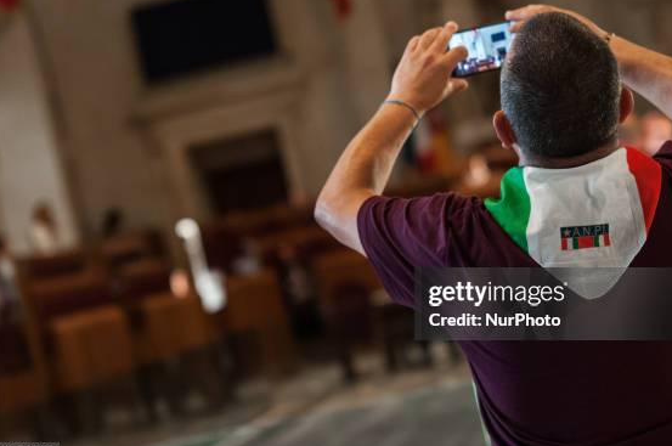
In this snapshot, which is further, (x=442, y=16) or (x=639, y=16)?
(x=442, y=16)

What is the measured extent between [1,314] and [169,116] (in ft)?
50.0

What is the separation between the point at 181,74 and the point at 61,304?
1388 cm

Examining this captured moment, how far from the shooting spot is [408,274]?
1.73 meters

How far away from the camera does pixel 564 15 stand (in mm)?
1628

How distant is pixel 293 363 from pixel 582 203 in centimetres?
969

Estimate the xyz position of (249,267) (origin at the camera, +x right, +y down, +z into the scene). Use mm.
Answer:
(-528, 275, 12332)

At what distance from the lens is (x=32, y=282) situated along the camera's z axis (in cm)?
1149

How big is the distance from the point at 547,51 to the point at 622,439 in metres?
0.32

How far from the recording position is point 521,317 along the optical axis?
1.65m

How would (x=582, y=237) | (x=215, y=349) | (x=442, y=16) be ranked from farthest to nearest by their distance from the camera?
(x=442, y=16)
(x=215, y=349)
(x=582, y=237)

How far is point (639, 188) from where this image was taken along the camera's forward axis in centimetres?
158

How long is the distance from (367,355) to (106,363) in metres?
1.61

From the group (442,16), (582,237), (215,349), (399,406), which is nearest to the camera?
(582,237)

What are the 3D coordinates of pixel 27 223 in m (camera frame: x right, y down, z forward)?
(-3.39, 0.00, 22.13)

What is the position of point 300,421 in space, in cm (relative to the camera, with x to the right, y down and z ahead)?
(-7, 39, 394)

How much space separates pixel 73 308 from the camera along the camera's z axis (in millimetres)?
10086

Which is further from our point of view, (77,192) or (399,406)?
(77,192)

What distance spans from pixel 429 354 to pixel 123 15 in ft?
49.1

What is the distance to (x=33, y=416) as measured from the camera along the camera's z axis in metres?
7.89

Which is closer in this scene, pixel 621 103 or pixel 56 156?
pixel 621 103

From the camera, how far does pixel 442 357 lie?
9.79 meters

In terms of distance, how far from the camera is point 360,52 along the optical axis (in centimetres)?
2236
